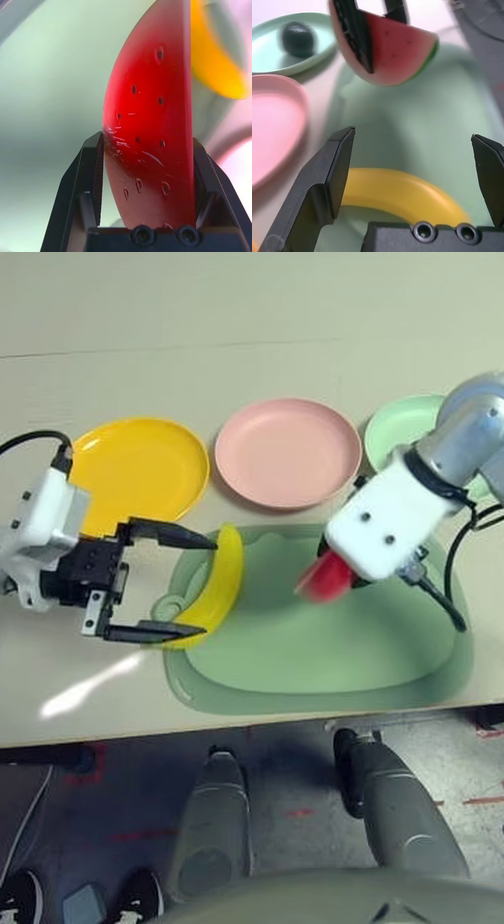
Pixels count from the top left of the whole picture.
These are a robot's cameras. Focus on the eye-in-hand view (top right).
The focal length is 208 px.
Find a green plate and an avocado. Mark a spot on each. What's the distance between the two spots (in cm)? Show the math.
Green plate: at (259, 58), depth: about 36.3 cm
Avocado: at (297, 39), depth: about 32.6 cm
Gap in the image plane: about 8.8 cm
Depth gap = 36.3 - 32.6 = 3.7 cm
Total distance = sqrt(gap in the image plane^2 + depth gap^2) = sqrt(8.8^2 + 3.7^2) = 9.5 cm
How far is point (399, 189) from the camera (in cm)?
16.5
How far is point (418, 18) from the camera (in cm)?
41.4
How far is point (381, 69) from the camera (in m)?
0.194
